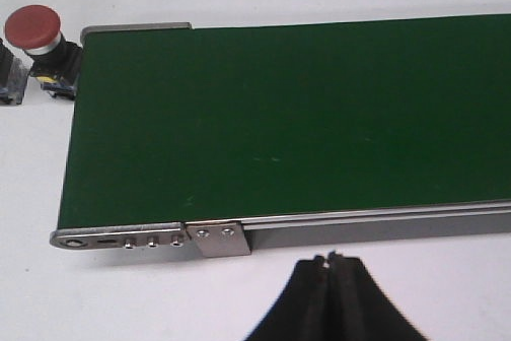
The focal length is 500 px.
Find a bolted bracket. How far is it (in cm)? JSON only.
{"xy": [219, 240], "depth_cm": 33.1}
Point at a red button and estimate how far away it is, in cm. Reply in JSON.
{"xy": [32, 26], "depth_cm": 35.7}
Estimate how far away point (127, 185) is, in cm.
31.4
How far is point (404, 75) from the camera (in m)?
0.355
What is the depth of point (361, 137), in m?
0.333
